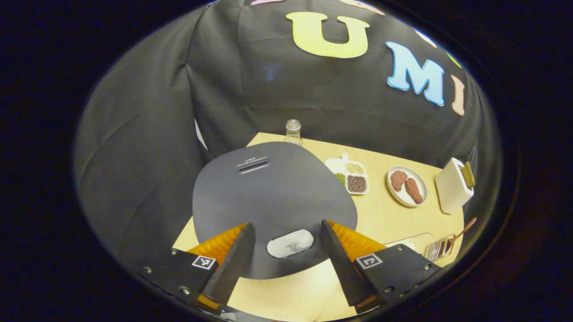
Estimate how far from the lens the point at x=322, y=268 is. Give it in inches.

9.9 inches.

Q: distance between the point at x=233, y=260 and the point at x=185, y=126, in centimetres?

83.0 centimetres.

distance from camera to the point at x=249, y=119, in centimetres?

71.3 centimetres.

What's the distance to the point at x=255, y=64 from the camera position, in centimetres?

48.1 centimetres.

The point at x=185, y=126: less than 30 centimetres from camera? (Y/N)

N.

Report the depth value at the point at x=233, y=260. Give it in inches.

3.2 inches.

